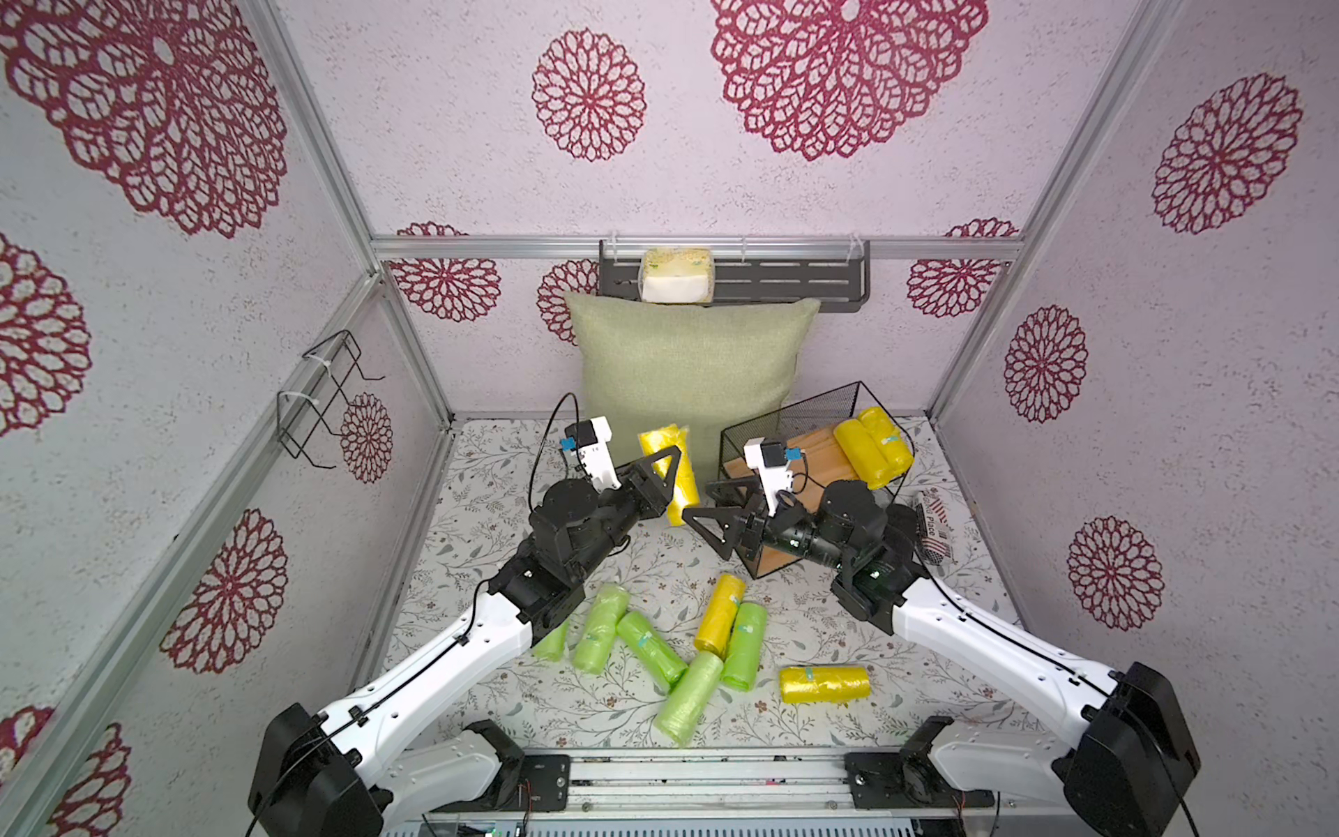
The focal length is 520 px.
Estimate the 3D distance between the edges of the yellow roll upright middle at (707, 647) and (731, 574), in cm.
13.4
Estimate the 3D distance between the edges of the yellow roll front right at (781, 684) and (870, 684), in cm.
13.7
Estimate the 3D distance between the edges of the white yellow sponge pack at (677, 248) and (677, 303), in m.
0.097
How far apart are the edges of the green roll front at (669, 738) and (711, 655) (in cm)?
13.8
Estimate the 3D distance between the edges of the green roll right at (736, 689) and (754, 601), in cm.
14.5
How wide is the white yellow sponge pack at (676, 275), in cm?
13.0
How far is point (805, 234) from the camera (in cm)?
94.8
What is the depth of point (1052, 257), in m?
0.926
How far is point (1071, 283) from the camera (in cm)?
87.6
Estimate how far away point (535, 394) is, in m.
1.234
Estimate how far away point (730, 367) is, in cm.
88.3
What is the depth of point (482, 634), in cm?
49.5
